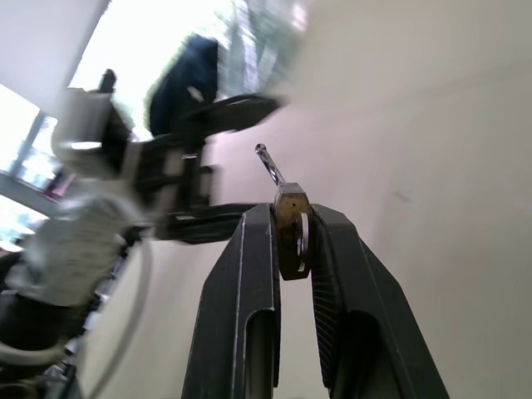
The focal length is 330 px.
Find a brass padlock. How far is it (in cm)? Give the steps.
Location: (292, 231)
Edge pixels: (272, 213), (311, 205)
Size in the image = √((311 − 272)² + (213 − 205)²) = 40 px
Actual size ≈ 1.1 cm
Distance from the camera = focal length × actual size ÷ size in the image = 330 × 1.1 ÷ 40 = 9.1 cm
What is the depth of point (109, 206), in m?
0.23
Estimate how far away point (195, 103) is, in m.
0.22
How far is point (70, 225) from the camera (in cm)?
23.0
